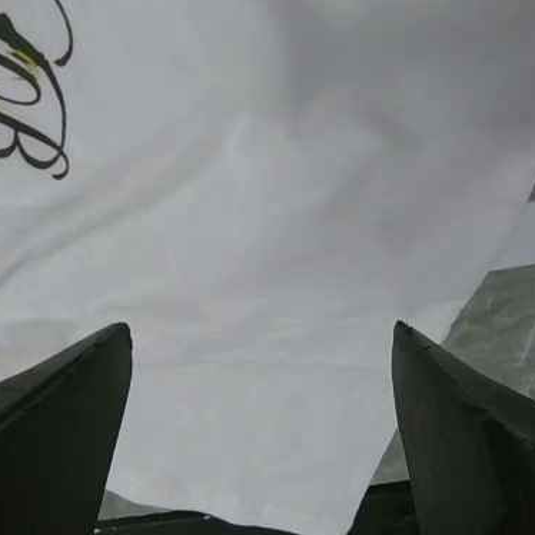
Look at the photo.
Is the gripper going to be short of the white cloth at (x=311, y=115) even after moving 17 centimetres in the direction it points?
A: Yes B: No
B: No
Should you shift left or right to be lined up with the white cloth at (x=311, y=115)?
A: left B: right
B: right
